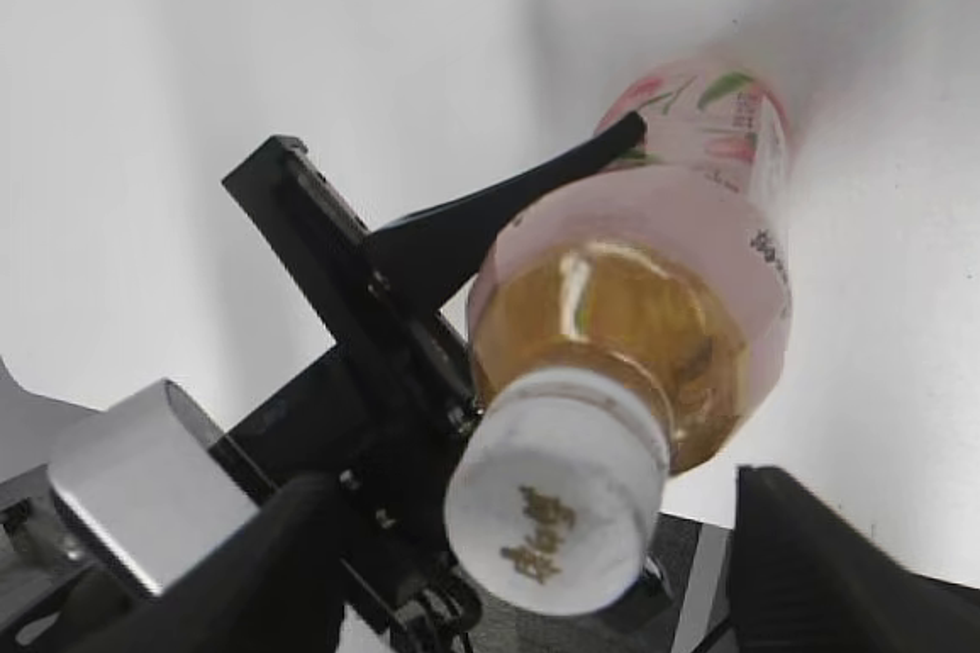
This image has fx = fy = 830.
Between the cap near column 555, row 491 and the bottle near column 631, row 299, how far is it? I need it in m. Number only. 0.043
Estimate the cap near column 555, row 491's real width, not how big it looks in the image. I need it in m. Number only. 0.030
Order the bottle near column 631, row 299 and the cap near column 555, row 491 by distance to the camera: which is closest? cap
